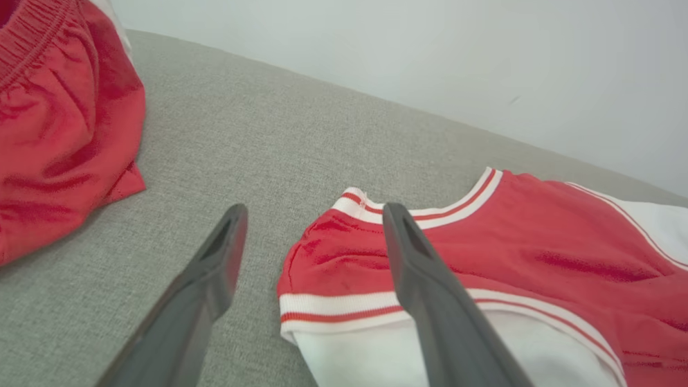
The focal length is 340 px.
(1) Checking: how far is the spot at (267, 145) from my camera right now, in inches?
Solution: 10 in
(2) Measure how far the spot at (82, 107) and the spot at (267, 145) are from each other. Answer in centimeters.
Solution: 13 cm
